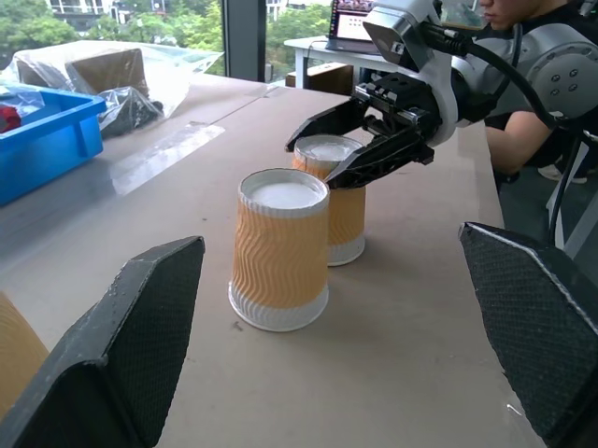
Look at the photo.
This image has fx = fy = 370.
Operator: What's the distance to pixel (274, 221) from the camera position? Round it.
Robot: The camera sees pixel (274, 221) at a depth of 8 in.
Operator: Pixel (409, 231) vs pixel (532, 397): is the first one nearer the camera? Return a boolean.
Robot: False
Operator: How far back from the lens is pixel (212, 396)? Round it.
Robot: As far as I can tell, pixel (212, 396) is 8 in from the camera.
Operator: Give the depth of pixel (189, 415) relative to the camera. Round it.
Robot: From the lens, pixel (189, 415) is about 7 in away.
Operator: Tell me how far into the scene pixel (83, 157) sits, measured from the camera. Round it.
Robot: In camera coordinates, pixel (83, 157) has a depth of 16 in.
Operator: distance from camera to pixel (385, 14)? Round it.
Robot: Pixel (385, 14) has a depth from the camera of 9 in.
Operator: For the log: distance between pixel (532, 397) and pixel (385, 14)? Round it.
Robot: The direct distance between pixel (532, 397) and pixel (385, 14) works out to 10 in.
